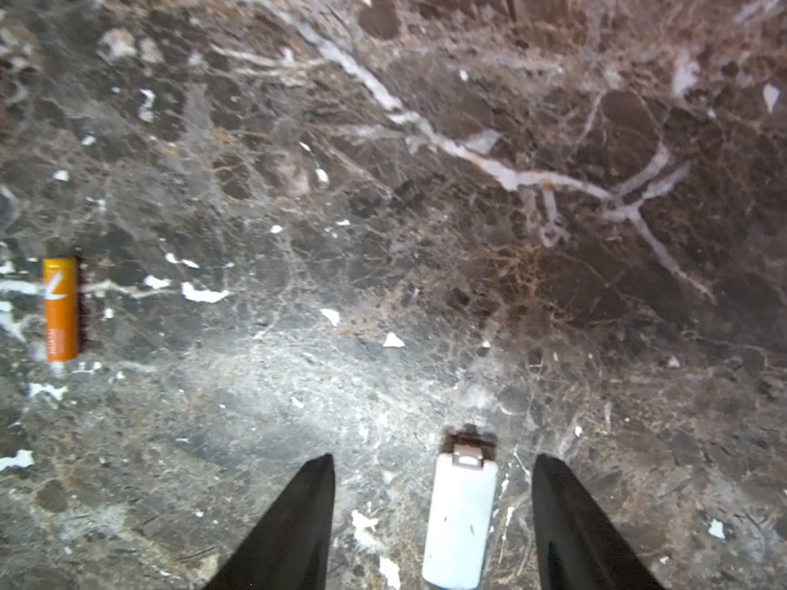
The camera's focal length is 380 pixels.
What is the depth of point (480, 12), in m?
0.143
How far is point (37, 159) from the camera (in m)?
0.168
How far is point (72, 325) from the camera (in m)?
0.169
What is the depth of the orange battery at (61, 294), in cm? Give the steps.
True size ≈ 4.3 cm
Edges: (60, 258), (63, 362)
Size in the image = √((63 − 60)² + (362 − 258)²) = 104 px
Depth = focal length × true size ÷ size in the image = 380 × 4.3 ÷ 104 = 15.7 cm
